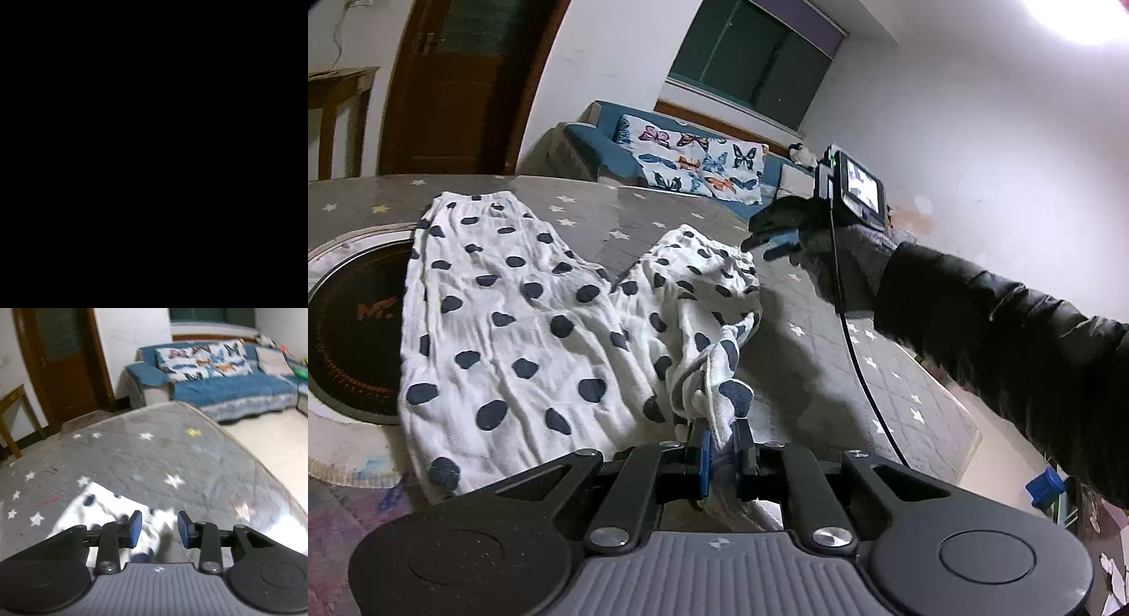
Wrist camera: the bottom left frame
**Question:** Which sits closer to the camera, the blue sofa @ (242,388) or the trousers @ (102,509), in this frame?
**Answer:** trousers

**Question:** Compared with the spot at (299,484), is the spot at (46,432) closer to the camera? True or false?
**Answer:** false

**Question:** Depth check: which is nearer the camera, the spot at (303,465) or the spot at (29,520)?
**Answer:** spot at (29,520)

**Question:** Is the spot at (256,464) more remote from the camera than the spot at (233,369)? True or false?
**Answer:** false

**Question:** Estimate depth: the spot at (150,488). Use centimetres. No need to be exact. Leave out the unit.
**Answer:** 22

